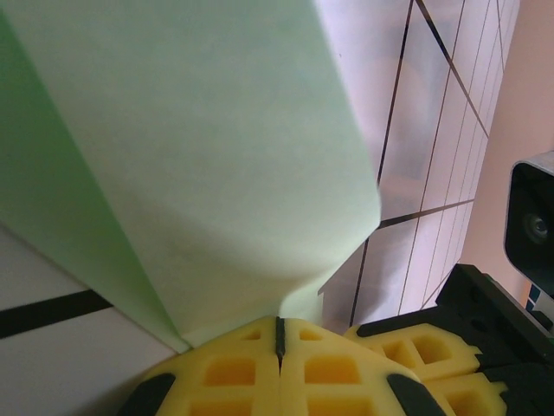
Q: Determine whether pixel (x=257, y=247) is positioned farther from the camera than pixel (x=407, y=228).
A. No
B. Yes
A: A.
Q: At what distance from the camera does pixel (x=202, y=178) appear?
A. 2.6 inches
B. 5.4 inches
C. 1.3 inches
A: A.
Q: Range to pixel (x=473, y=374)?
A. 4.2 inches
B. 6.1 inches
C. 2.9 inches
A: A.
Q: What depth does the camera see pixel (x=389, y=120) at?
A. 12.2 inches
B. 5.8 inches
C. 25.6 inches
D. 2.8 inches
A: B.
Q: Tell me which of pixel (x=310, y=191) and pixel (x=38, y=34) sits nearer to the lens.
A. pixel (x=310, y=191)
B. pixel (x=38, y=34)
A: B.
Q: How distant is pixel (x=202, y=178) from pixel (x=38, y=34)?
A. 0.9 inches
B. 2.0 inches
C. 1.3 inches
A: C.
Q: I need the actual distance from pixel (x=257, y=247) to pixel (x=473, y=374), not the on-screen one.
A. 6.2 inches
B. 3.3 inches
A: B.
